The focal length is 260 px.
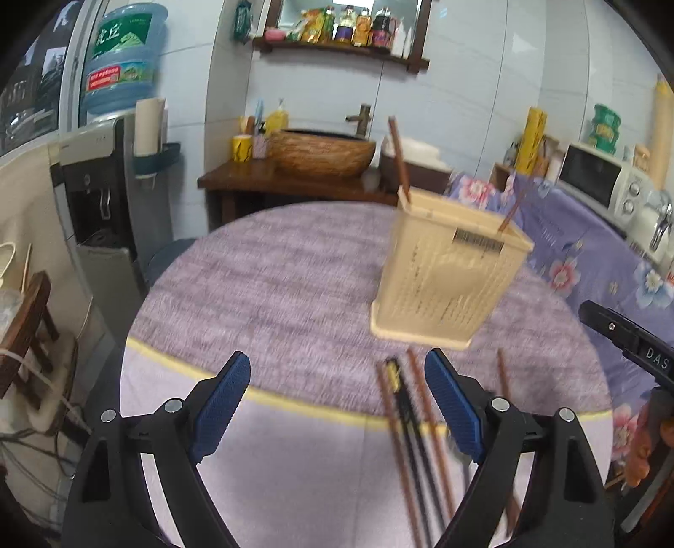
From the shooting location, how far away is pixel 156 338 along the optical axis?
0.233 meters

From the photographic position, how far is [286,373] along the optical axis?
0.238 meters

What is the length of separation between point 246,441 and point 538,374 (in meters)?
0.367

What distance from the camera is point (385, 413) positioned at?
21.6 cm

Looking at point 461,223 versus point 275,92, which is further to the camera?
point 275,92

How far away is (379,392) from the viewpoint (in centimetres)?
23.4

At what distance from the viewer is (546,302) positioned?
409 millimetres

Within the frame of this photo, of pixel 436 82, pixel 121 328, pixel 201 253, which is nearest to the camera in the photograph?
pixel 201 253

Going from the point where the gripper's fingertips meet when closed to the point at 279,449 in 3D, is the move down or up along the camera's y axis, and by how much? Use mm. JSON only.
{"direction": "down", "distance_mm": 101}

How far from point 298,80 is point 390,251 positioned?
1.088 m

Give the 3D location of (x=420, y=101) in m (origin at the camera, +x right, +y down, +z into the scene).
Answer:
(0.381, -0.838, 0.937)

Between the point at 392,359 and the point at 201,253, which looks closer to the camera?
the point at 392,359

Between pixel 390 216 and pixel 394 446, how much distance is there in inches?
20.26

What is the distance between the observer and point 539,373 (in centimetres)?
26.5

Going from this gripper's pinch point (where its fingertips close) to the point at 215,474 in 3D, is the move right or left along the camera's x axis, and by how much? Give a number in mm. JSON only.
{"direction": "left", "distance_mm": 96}

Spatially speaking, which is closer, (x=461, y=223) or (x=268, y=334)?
(x=461, y=223)

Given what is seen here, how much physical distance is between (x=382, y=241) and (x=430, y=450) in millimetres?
379

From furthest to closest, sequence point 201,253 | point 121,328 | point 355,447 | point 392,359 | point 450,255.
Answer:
point 121,328
point 201,253
point 392,359
point 450,255
point 355,447

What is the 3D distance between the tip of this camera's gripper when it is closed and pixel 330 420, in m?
0.114

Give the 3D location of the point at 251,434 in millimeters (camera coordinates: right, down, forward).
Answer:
(-72, 127, 181)

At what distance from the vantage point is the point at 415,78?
0.867m

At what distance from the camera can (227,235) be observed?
42.6cm

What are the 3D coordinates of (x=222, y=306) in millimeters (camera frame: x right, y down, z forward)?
(-140, 28, 293)

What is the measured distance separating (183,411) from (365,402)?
0.628 feet

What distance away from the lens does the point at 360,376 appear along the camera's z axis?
9.76 inches

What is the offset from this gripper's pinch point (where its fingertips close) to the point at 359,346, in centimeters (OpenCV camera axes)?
(2.4, 3.5, 14.9)

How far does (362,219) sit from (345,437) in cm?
45.4
